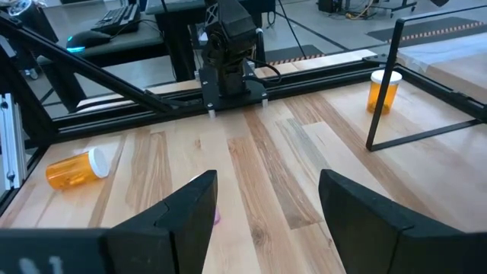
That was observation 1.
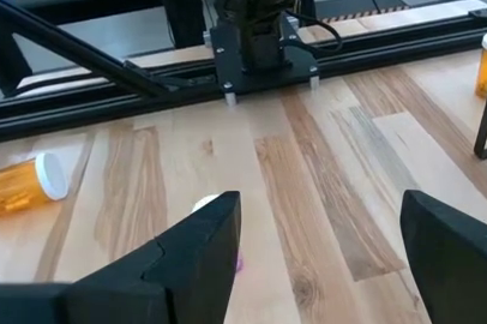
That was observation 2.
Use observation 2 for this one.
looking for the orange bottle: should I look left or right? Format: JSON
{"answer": "left"}
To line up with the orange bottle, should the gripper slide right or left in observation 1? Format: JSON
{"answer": "left"}
